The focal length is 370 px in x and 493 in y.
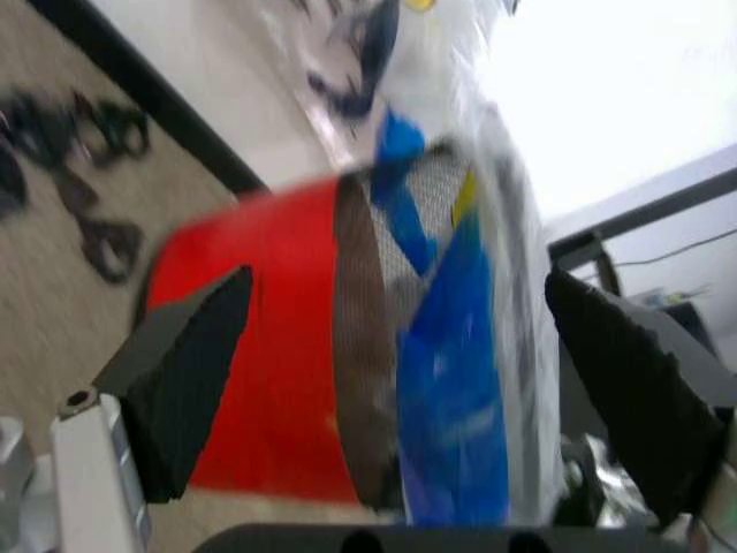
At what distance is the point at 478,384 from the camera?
0.176m

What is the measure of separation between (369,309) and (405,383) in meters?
0.034

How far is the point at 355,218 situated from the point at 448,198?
0.183ft

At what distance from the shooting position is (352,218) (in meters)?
0.214

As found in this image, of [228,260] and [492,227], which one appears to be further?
[228,260]

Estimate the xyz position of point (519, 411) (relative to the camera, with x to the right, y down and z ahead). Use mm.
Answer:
(75, 48, 182)

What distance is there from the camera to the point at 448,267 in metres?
0.180

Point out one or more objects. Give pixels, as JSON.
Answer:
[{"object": "mesh wall", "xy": [366, 311]}]

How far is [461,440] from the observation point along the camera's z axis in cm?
18.0

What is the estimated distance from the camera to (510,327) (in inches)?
7.06

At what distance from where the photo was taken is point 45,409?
333 mm

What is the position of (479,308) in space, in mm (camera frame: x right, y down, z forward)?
(53, 10, 174)

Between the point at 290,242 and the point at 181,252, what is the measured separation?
0.107 m

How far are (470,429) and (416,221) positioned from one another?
0.263 ft

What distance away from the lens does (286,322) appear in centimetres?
22.1

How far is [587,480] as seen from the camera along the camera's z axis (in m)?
0.274
